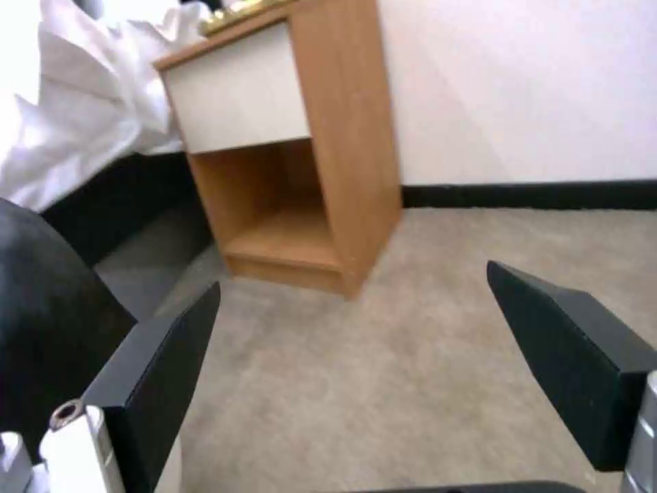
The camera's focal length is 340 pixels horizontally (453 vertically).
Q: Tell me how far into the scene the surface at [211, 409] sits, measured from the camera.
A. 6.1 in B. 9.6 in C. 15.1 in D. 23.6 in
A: D
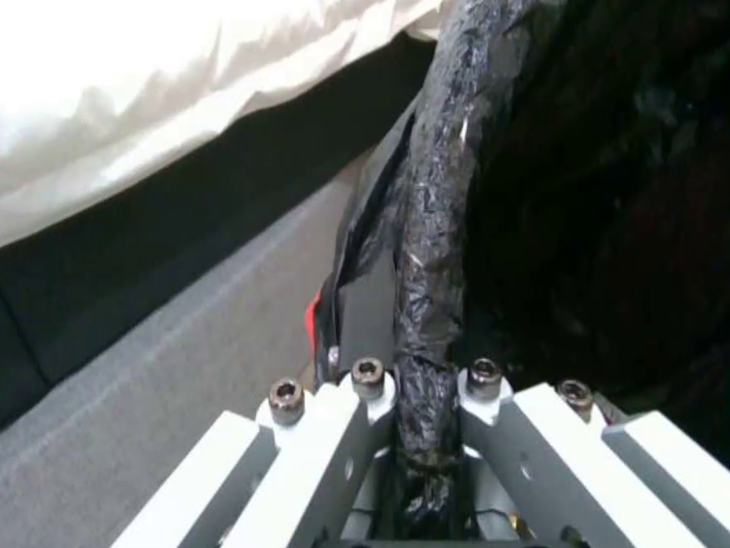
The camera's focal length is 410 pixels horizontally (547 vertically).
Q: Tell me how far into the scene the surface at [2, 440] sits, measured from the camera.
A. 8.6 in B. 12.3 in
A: B
